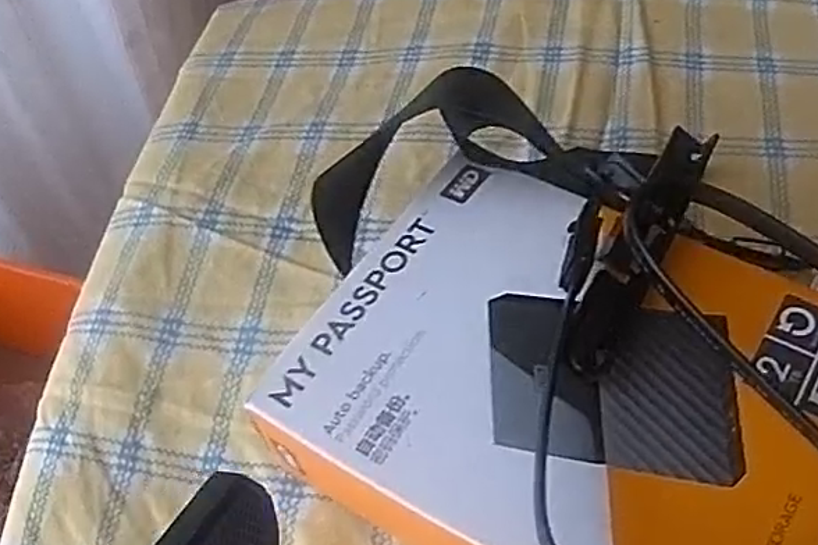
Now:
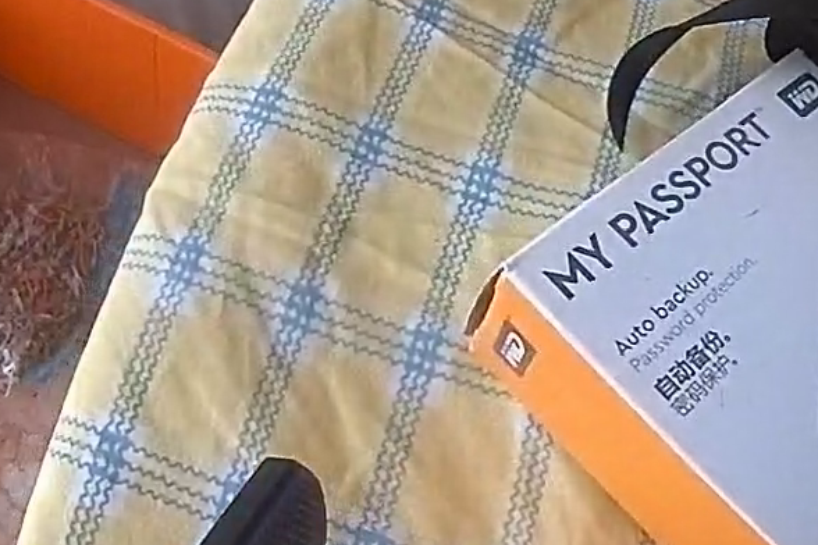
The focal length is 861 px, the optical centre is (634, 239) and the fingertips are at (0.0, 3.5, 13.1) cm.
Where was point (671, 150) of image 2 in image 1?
[357, 272]
